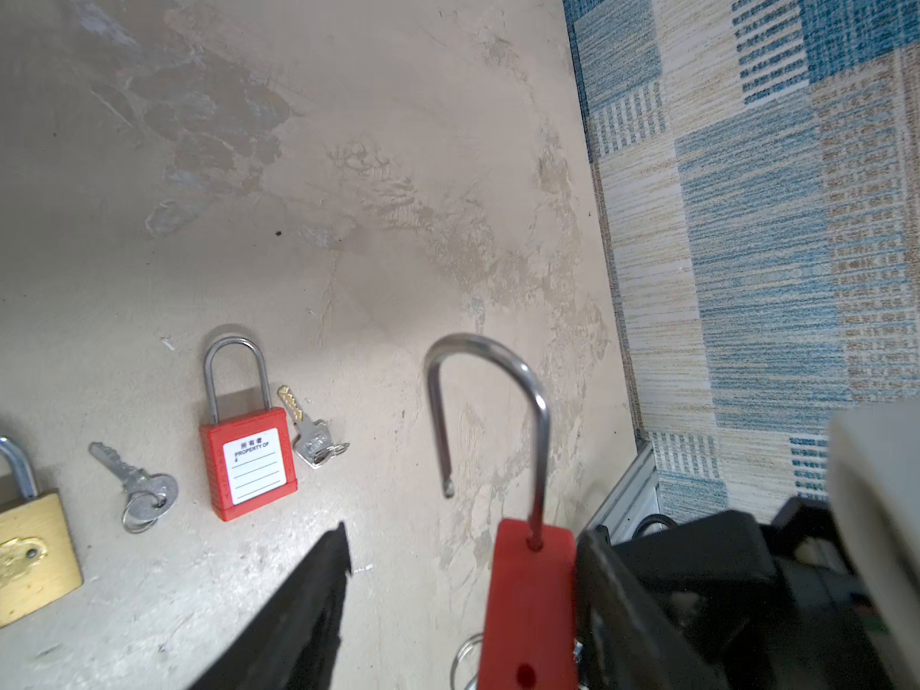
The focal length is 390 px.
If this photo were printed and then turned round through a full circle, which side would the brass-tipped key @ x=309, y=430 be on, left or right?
left
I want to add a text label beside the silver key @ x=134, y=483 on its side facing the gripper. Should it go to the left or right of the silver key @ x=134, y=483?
right
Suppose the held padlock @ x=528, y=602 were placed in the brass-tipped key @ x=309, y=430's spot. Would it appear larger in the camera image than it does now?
no
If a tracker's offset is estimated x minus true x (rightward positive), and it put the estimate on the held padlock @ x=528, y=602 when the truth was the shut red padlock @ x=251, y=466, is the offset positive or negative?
positive
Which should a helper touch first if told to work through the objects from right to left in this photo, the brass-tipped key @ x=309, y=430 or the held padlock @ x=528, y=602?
the held padlock
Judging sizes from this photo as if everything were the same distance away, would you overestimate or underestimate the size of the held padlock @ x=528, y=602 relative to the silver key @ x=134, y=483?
overestimate
